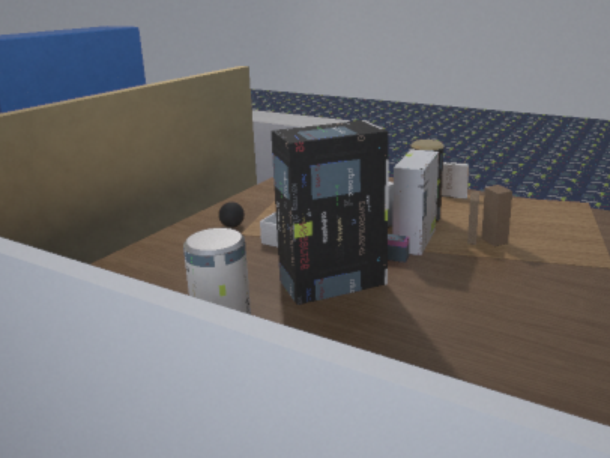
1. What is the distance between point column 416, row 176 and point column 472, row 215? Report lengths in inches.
4.7
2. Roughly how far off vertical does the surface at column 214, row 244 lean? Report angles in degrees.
88
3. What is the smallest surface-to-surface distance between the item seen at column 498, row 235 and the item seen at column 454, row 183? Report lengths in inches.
6.7
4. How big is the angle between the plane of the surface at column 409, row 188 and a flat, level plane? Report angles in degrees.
90
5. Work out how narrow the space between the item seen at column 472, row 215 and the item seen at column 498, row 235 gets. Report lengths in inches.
0.3
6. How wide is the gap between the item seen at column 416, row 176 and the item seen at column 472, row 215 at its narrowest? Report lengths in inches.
2.1
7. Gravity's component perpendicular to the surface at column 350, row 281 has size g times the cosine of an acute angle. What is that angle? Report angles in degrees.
90
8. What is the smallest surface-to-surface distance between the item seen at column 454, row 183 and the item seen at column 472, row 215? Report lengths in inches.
6.3
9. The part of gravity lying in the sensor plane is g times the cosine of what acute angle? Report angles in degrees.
23
